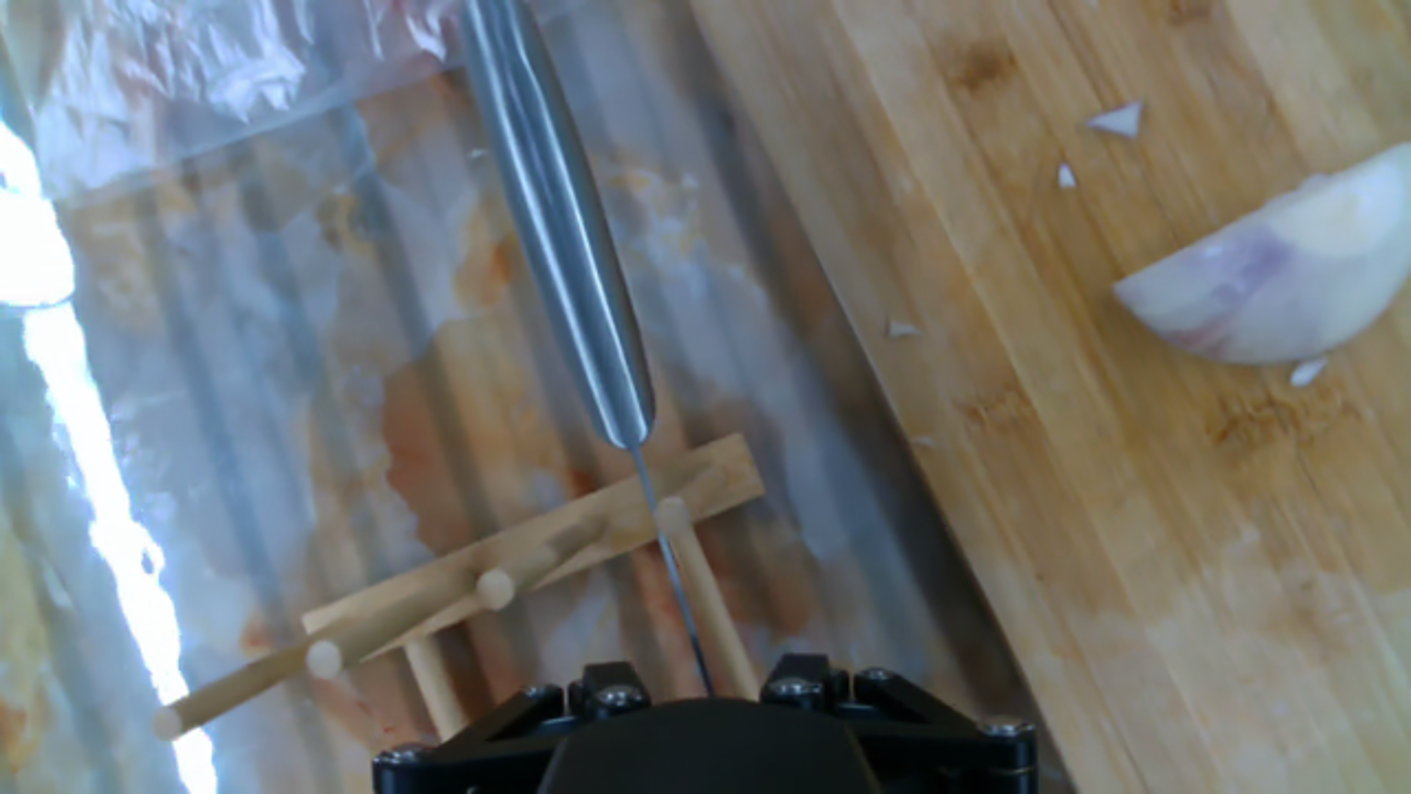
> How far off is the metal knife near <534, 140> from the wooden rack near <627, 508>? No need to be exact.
I get 13 centimetres.
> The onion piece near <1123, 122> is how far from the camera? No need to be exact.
30 centimetres or so.
